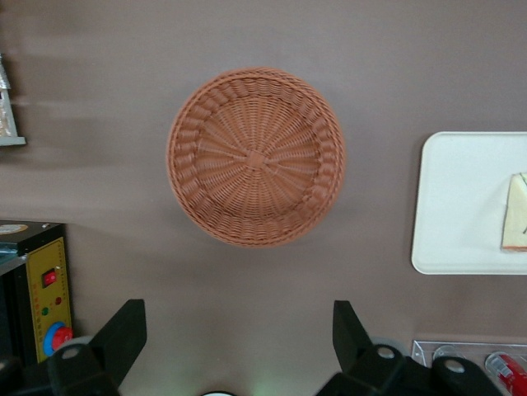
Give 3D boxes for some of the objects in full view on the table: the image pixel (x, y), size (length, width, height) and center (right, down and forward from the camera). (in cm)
round wicker basket: [256, 156], [28.4, 28.2, 5.9], [-1.3, -6.3, 54.9] cm

